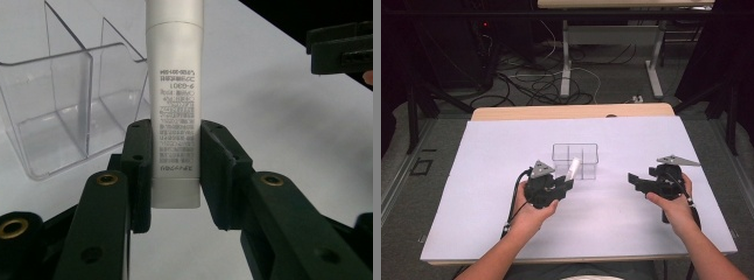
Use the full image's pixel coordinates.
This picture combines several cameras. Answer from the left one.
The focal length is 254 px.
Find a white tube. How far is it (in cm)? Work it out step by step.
Location: (175, 105)
Endpoints: (151, 104), (199, 104)
Apparent span = 199 - 151 = 48 px
Real span ≈ 1.8 cm
Depth = focal length · real span / apparent span = 254 · 1.8 / 48 = 9.5 cm
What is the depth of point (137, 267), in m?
0.162
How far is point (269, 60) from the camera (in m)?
0.379
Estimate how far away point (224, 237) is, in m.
0.190
